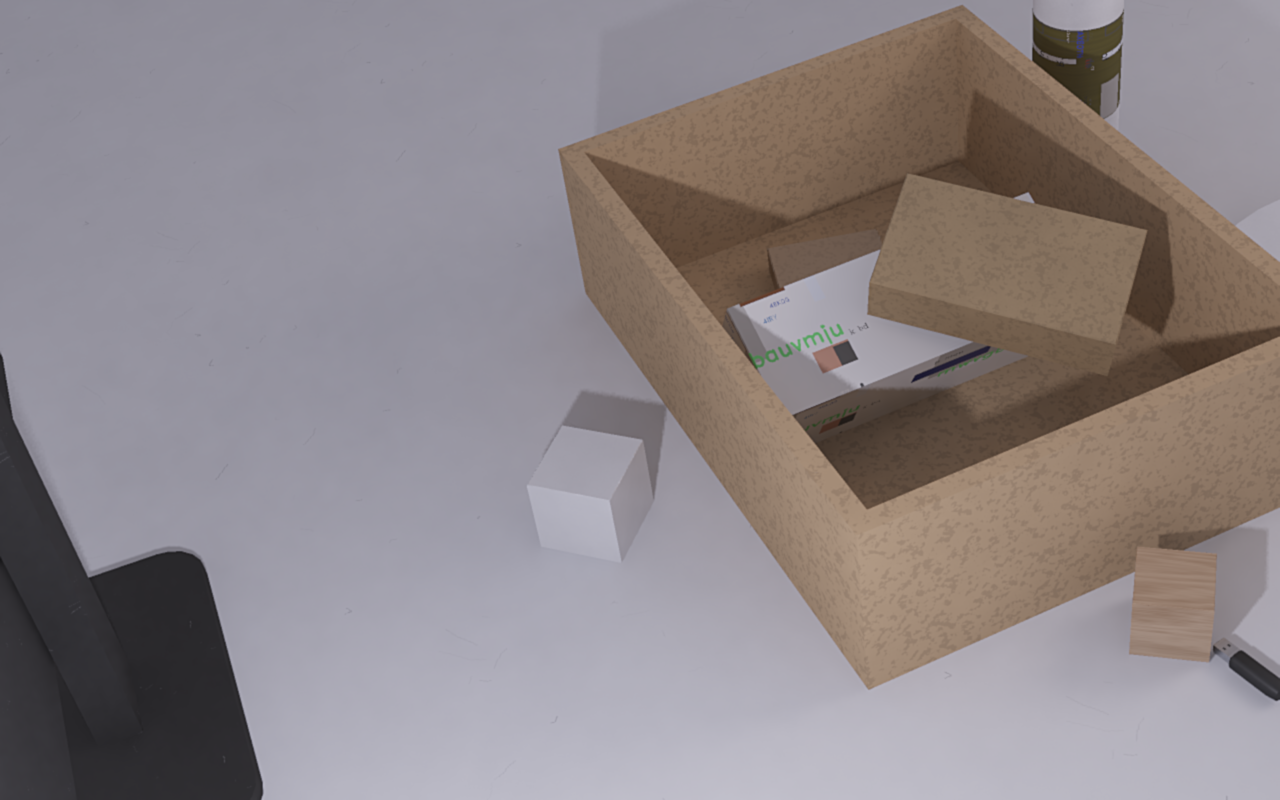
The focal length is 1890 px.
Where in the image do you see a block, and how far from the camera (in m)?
[591,493], 1.080 m

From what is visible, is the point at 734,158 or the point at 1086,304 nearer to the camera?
the point at 1086,304

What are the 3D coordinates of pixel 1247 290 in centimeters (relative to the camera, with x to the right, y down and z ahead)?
(34.1, -6.2, 106.5)

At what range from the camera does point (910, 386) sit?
1.137 m

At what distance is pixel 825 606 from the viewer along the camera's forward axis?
1.034 m

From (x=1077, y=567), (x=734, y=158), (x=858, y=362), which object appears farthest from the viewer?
(x=734, y=158)

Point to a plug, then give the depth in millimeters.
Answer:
(1248,668), 982 millimeters

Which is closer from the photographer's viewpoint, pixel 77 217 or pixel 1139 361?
pixel 1139 361

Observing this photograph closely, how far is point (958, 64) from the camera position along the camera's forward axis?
4.259 ft

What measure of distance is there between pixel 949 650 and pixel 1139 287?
293mm

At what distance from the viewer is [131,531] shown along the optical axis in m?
1.183

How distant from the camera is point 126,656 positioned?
1091mm

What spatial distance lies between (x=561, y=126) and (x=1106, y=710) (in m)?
0.674

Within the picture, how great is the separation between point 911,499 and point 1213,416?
0.584 feet

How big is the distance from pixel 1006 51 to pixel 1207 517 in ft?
1.169

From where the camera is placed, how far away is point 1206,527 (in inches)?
41.58

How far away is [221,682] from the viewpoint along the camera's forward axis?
1066mm

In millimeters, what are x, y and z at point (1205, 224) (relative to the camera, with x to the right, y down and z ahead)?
(323, -100, 1081)

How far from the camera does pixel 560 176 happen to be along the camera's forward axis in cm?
141.0
